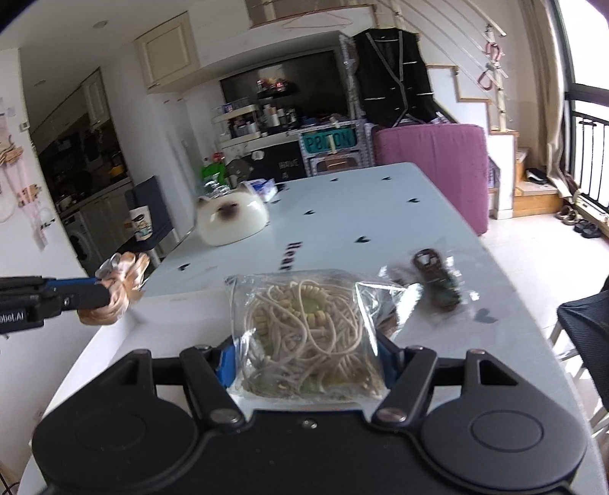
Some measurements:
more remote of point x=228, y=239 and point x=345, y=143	Point x=345, y=143.
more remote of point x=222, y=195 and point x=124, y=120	Point x=124, y=120.
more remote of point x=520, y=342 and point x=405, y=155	Point x=405, y=155.
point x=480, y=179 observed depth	1.52 m.
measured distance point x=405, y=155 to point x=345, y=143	0.41 m.
